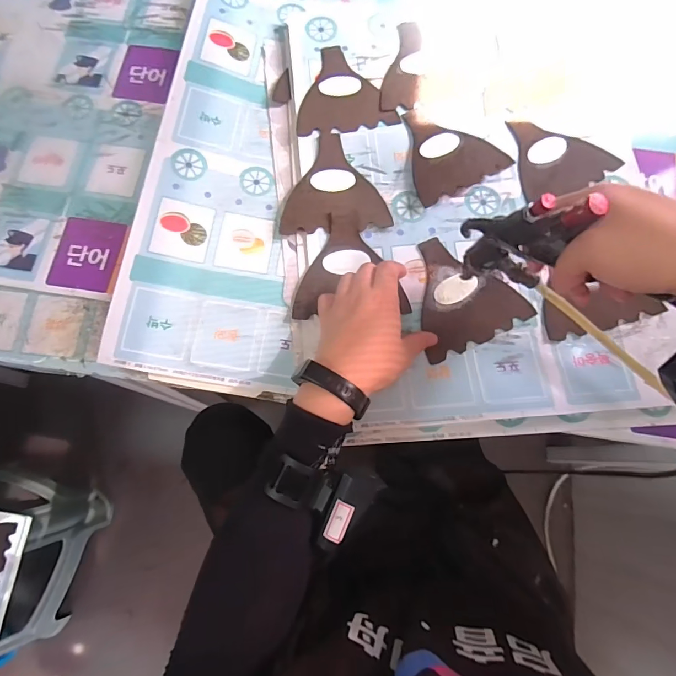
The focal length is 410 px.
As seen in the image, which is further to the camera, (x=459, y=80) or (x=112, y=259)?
(x=459, y=80)

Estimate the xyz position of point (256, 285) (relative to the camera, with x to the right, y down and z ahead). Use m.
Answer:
(-0.090, -0.056, 0.442)

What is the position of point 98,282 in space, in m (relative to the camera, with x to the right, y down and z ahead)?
(-0.264, -0.060, 0.434)

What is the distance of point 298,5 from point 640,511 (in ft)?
3.820

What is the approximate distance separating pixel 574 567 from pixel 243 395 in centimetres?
104.2

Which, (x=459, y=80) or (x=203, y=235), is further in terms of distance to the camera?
(x=459, y=80)

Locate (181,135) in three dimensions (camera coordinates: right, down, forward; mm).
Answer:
(-181, -231, 465)

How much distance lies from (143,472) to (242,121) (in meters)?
0.927

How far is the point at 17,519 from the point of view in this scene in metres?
0.645

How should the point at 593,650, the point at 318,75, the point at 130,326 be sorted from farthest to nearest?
the point at 593,650 > the point at 318,75 > the point at 130,326

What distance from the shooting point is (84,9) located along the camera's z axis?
20.79 inches

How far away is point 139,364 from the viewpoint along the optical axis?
0.403 m

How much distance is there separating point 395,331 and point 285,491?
162 millimetres

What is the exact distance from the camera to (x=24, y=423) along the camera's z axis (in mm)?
1169

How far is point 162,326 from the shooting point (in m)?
0.415

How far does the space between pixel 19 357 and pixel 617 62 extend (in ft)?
2.557

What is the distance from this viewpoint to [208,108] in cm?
48.2

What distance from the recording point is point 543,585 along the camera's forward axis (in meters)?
0.521

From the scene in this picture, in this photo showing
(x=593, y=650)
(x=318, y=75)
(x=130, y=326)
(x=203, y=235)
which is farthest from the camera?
(x=593, y=650)

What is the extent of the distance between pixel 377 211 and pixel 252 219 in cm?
14.1

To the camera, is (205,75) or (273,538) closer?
(273,538)

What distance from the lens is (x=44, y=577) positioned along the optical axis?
0.892 meters

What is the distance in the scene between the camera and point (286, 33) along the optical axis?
1.682ft
